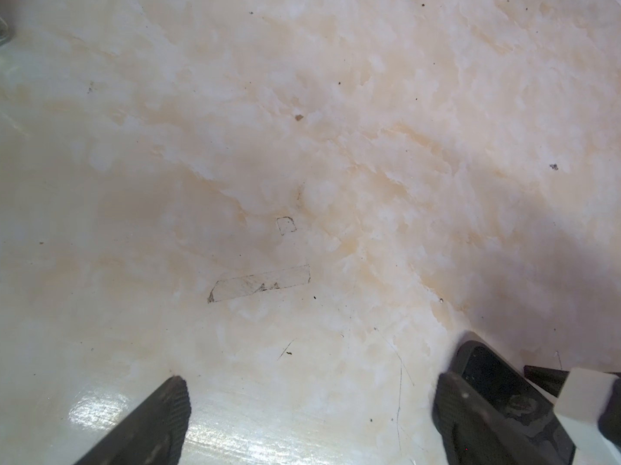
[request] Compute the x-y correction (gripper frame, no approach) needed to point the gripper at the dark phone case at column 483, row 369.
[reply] Right: 14.2 centimetres, then down: 11.2 centimetres.
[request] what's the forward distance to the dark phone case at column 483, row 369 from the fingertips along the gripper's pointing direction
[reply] Approx. 10.1 centimetres.
